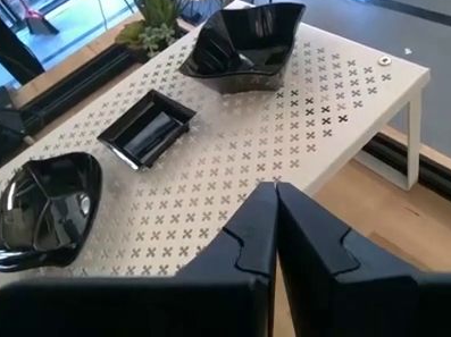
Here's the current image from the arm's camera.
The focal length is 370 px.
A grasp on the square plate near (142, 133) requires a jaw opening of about 6cm.
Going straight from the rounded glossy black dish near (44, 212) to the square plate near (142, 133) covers 9cm.
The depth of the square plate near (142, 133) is 30cm.
